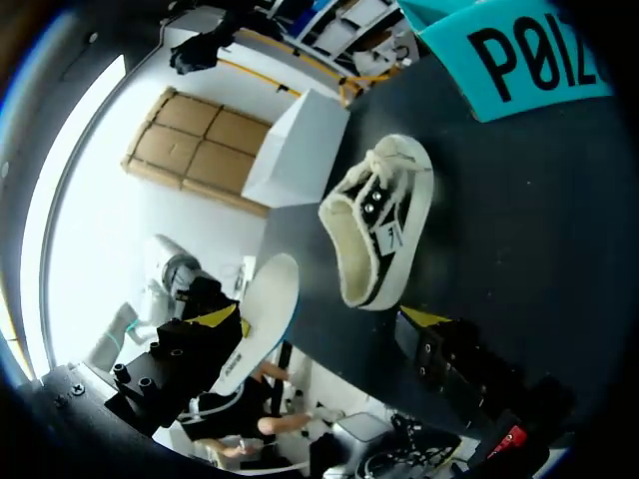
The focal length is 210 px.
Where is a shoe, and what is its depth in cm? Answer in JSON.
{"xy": [373, 215], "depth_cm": 22.4}
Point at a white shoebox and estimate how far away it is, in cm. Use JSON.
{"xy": [292, 169], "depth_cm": 46.6}
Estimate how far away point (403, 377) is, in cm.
20.0
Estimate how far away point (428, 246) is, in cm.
23.8
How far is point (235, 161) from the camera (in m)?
1.444
